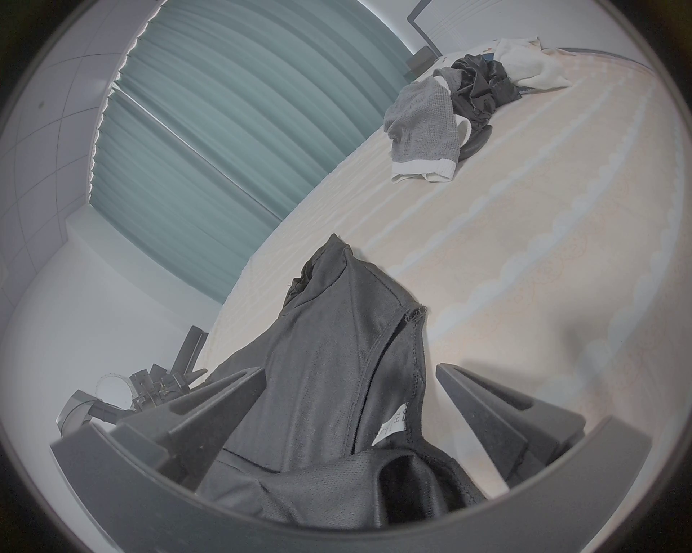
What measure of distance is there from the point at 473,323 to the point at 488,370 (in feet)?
0.108

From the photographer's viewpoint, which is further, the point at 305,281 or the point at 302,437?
the point at 305,281

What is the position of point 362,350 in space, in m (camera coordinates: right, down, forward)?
(0.014, 0.063, 0.154)

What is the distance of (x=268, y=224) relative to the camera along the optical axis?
1604mm

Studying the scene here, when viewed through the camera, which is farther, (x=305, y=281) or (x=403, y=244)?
(x=305, y=281)

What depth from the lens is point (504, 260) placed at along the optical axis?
0.112 meters

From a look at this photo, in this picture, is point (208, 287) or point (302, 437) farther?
point (208, 287)

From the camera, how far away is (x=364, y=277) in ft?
0.640

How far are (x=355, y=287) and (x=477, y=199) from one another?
158 millimetres

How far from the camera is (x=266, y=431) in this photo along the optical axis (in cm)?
17.5

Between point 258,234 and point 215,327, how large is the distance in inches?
40.36

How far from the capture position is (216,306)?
219.5cm

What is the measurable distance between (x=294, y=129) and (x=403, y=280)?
1501 mm

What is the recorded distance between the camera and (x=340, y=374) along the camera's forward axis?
0.158 metres

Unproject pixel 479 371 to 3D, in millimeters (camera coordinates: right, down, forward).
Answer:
(80, 57, 89)

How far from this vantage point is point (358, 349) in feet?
0.515

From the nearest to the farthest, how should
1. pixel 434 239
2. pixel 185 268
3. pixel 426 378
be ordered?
pixel 426 378 → pixel 434 239 → pixel 185 268

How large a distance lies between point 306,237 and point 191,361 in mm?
2244

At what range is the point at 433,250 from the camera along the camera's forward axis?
6.68 inches

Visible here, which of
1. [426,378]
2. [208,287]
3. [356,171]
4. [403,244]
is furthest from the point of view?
[208,287]

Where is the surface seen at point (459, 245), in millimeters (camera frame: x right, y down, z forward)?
(101, -27, 150)

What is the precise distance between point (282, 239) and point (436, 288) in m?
0.763

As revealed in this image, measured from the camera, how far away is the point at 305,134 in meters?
1.150
